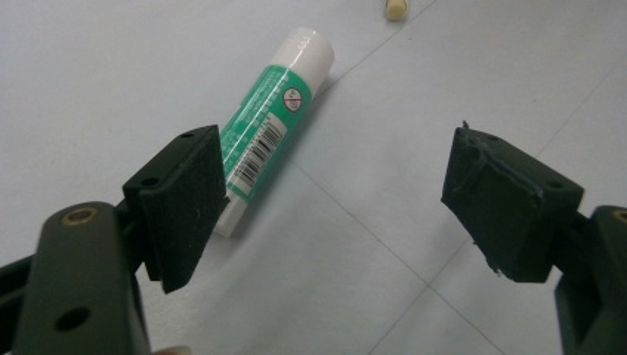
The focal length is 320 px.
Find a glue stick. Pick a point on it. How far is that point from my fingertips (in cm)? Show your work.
Where the fingertips would meet: pixel (327, 163), depth: about 10.8 cm
Glue stick: pixel (258, 129), depth: about 12.6 cm
Ahead = object depth - fingertip depth = 12.6 - 10.8 = 1.8 cm
Right of the fingertips: about -2.6 cm
Down from the fingertips: about -1.4 cm
Total distance = sqrt(ahead^2 + right^2 + down^2) = sqrt(1.8^2 + (-2.6)^2 + (-1.4)^2) = 3.5 cm
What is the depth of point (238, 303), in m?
0.120
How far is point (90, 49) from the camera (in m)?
0.191
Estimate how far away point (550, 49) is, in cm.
15.9
